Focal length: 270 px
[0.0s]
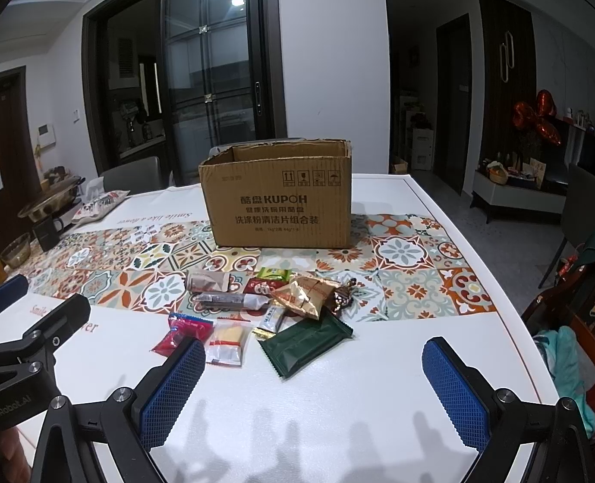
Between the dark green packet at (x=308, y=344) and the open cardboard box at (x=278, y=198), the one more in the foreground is the dark green packet.
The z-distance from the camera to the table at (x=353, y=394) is 21.4 cm.
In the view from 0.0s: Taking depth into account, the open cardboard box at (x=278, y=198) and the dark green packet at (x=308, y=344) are 21.9 cm apart.
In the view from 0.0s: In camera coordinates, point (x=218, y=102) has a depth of 149.3 cm.
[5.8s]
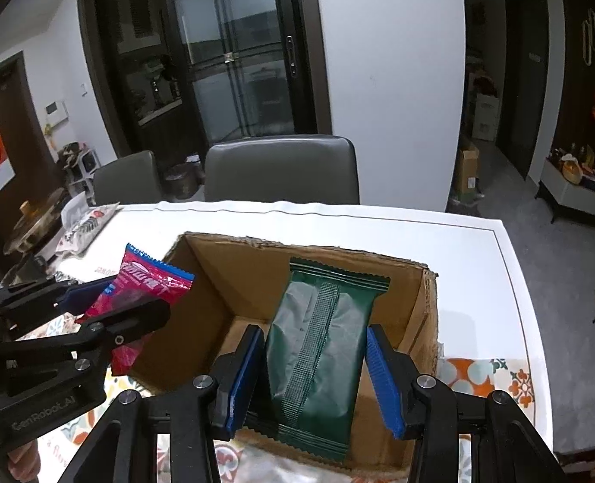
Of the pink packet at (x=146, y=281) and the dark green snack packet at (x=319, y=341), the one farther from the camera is the pink packet.
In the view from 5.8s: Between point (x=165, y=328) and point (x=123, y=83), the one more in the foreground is point (x=165, y=328).
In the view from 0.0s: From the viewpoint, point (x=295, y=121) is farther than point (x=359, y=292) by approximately 108.7 cm.
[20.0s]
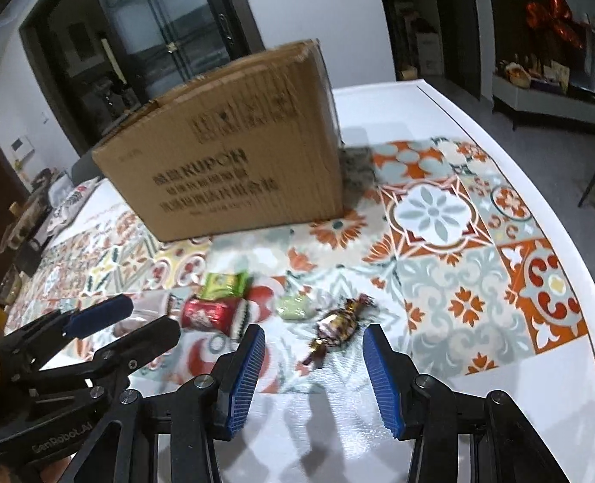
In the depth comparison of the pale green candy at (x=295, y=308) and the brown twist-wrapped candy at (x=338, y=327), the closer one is the brown twist-wrapped candy.
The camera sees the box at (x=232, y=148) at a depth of 19.6 cm.
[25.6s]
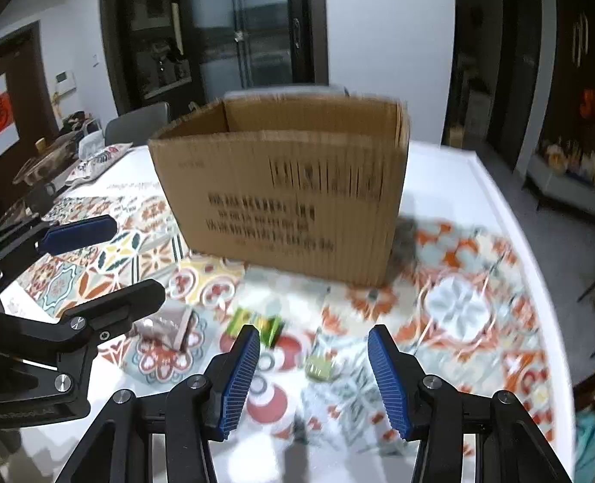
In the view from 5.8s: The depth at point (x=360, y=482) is 17.3 cm.
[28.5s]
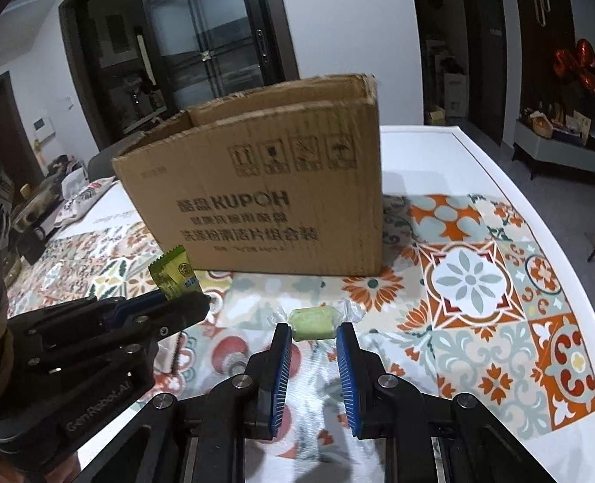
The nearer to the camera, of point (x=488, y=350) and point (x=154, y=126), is point (x=488, y=350).
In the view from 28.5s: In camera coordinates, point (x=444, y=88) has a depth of 250.2 cm.
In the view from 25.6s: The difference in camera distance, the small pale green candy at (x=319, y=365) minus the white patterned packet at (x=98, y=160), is -41.7 cm.
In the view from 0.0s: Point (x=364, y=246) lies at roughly 42.8 cm from the camera.
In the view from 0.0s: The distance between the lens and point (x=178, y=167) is 173.7 cm.
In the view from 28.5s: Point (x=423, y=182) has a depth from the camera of 33.1 cm.
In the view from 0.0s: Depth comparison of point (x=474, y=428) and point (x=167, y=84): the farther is point (x=167, y=84).
